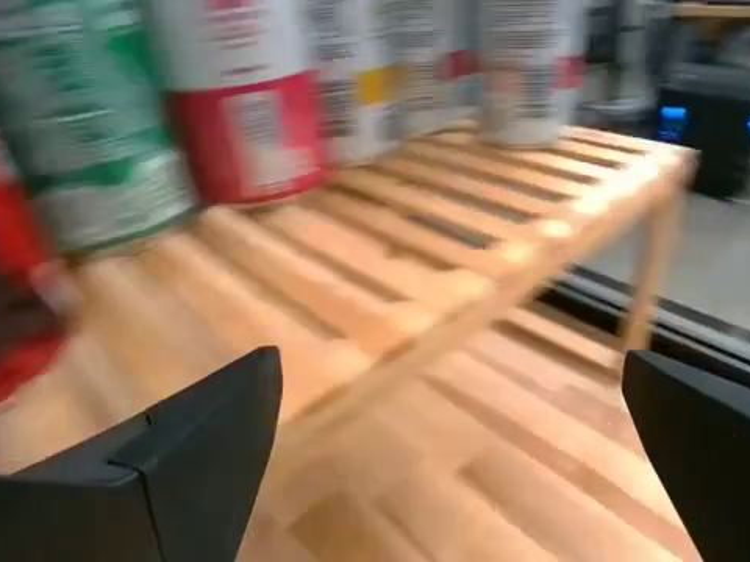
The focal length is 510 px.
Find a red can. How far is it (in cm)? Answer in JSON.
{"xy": [228, 41], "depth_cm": 19.1}
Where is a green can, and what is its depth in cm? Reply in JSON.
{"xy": [55, 52], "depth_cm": 16.2}
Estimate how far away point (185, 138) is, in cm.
21.1
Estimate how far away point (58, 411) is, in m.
0.14
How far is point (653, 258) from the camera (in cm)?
30.8
